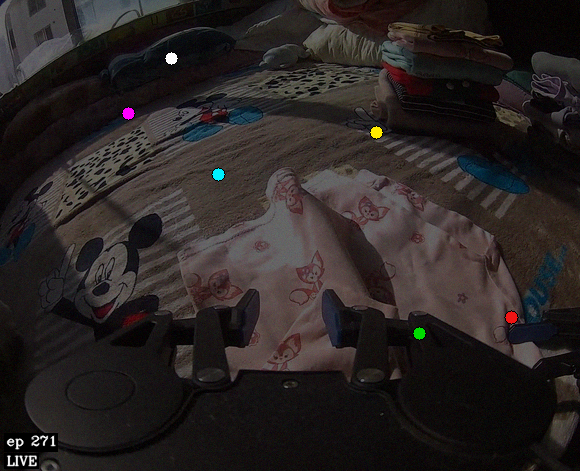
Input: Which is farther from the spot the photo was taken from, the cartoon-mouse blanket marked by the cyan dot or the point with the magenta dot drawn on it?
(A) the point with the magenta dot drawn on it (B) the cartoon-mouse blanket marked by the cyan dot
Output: A
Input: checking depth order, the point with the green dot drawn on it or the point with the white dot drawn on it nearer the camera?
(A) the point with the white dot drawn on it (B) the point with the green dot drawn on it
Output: B
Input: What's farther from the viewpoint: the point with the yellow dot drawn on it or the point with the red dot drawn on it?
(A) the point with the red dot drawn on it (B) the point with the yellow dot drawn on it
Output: B
